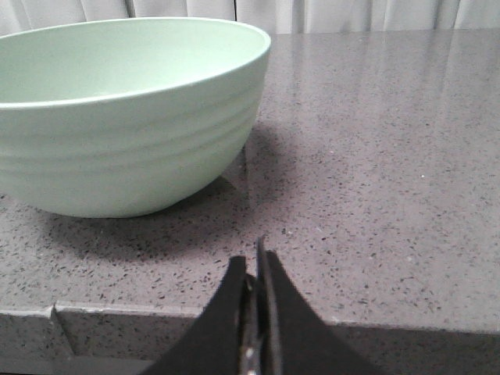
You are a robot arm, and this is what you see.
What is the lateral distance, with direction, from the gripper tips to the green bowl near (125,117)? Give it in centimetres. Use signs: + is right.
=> -5
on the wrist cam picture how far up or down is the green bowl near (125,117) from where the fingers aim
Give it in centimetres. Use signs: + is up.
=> 4
